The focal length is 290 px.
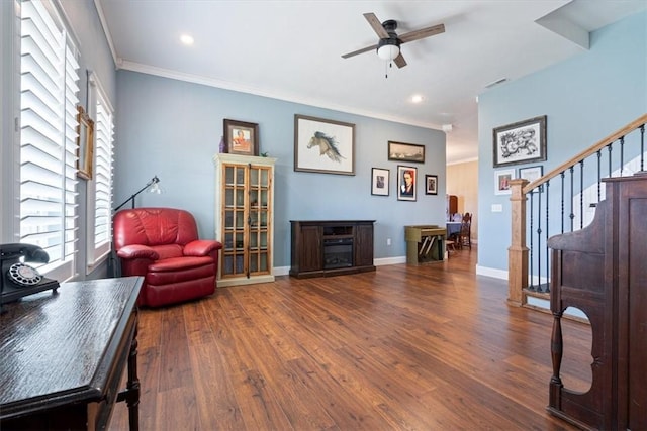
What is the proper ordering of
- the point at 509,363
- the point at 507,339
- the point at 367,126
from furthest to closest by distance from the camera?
the point at 367,126 > the point at 507,339 > the point at 509,363

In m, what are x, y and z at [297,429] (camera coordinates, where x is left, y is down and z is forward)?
(0.12, 0.99, 1.35)

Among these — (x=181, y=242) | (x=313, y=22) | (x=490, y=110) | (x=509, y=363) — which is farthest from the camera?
(x=490, y=110)

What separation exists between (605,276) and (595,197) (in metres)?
2.84

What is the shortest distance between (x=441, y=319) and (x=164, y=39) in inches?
163

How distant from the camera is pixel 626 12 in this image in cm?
314

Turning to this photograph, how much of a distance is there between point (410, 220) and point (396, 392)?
480 centimetres

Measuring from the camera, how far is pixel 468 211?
10102 mm

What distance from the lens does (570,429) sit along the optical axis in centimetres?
137

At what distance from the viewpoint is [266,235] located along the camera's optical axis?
4266 millimetres

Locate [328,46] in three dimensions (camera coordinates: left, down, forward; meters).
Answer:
(-0.05, -1.96, 3.39)

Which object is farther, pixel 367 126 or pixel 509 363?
pixel 367 126

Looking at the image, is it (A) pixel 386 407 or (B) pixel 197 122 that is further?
(B) pixel 197 122

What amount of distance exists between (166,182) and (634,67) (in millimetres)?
5720

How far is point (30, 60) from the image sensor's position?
135 cm

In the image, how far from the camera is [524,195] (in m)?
3.28

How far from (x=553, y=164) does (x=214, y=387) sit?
4.68 m

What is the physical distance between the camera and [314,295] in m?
3.55

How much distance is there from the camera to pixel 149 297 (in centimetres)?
292

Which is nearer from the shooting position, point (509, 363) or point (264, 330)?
point (509, 363)

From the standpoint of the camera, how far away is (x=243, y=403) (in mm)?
1531

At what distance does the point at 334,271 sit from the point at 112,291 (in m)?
3.85

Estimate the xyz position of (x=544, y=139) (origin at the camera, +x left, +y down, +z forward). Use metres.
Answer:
(-3.04, -1.04, 4.02)
